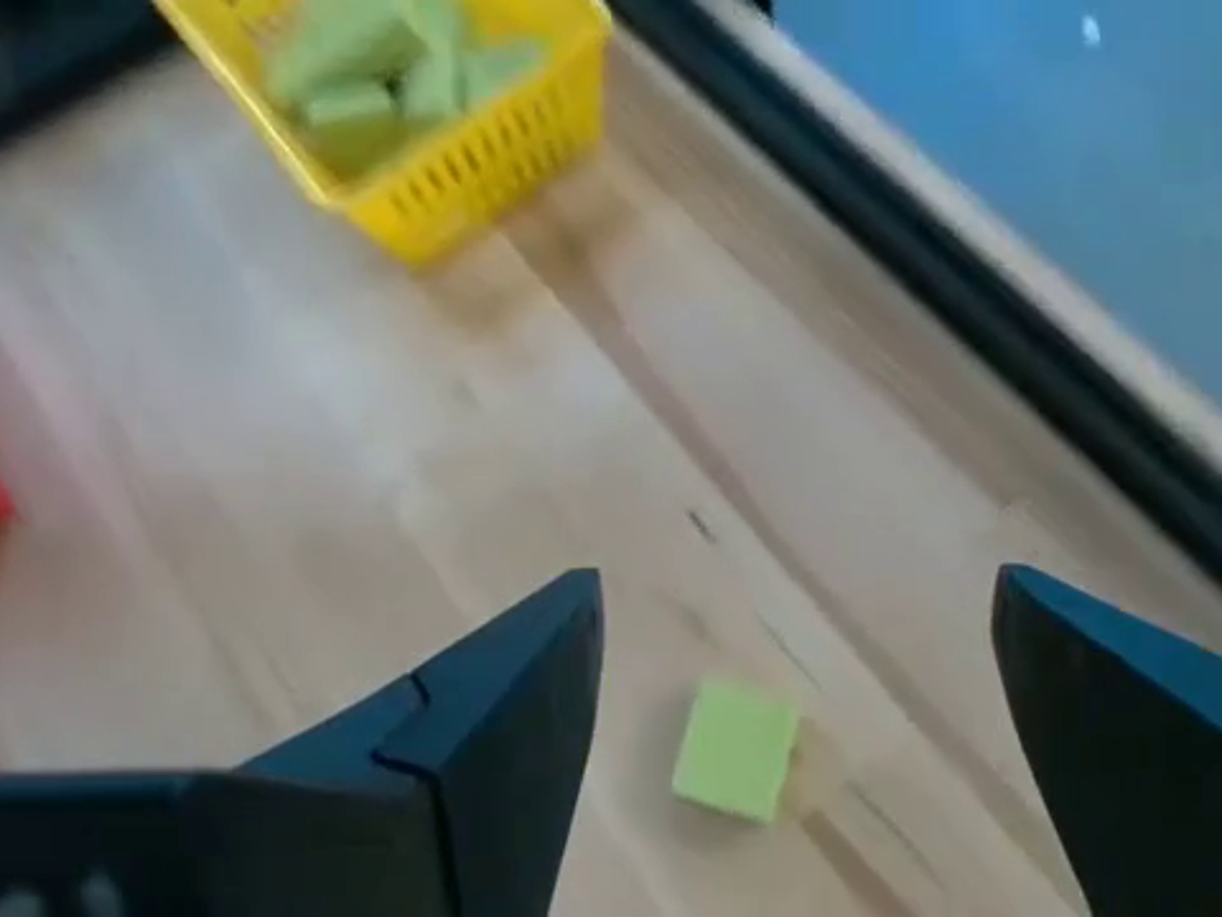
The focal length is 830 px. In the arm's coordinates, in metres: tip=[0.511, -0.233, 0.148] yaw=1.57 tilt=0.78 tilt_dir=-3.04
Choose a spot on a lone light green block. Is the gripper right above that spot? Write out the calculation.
Lone light green block: pixel (734, 750)
Going straight down, the gripper lands at: (812, 726)
Error right in the picture ≈ -0.022 m
Error up in the picture ≈ -0.007 m
Picture right, in the arm's axes = (cos(yaw), sin(yaw)) = (cos(1.57), sin(1.57)) = (0.001, 1.000)
Picture up, in the arm's axes = (-sin(yaw), cos(yaw)) = (-1.000, 0.001)
Move = error right * picture right + error up * picture up = -0.022 * (0.001, 1.000) + (-0.007) * (-1.000, 0.001) = (0.007, -0.022) m
Goal = tip + move = (0.511, -0.233) + (0.007, -0.022) = (0.518, -0.255) m
Distance to move = sqrt(0.007^2 + (-0.022)^2) = 0.023 m
Lined up (within 0.02 m)? 0.023 >= 0.02, so no
